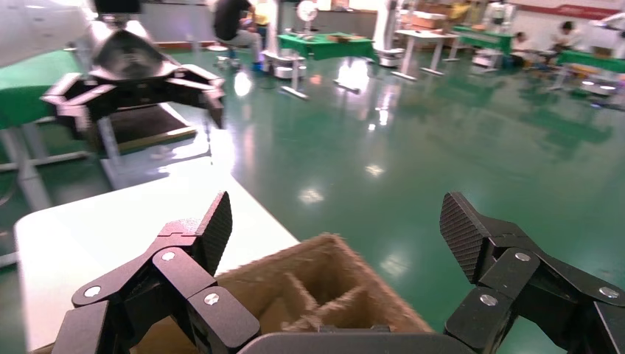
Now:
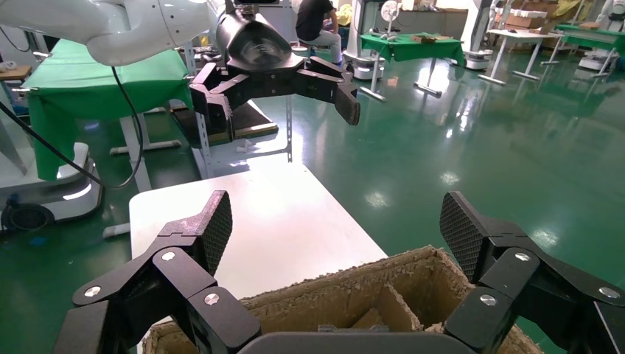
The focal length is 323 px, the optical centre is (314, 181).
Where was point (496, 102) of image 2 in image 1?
[410, 97]
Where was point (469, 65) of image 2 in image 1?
[383, 62]
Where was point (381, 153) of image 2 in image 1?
[306, 150]
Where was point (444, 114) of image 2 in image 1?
[365, 109]
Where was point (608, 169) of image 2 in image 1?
[500, 151]
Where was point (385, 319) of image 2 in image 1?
[288, 305]
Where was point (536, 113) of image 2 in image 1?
[442, 105]
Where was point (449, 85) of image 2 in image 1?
[369, 81]
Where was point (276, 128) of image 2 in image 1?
[194, 132]
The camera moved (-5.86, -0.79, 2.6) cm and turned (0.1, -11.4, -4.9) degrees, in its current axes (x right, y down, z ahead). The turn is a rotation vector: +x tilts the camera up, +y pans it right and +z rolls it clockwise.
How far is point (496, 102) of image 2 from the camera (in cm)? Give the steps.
Same point in image 1: (410, 97)
Lens distortion: small
With the camera's turn undone = (410, 97) rotated by (-0.1, 11.4, 4.9) degrees = (493, 102)
Parallax in x = 493 - 496 = -3 px, too small to triangulate
Depth ≈ 398.4 cm
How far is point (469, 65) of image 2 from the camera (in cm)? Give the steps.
Same point in image 1: (383, 62)
Lens distortion: small
With the camera's turn undone = (383, 62) rotated by (-0.1, 11.4, 4.9) degrees = (465, 64)
Parallax in x = 465 - 469 = -4 px, too small to triangulate
Depth ≈ 538.4 cm
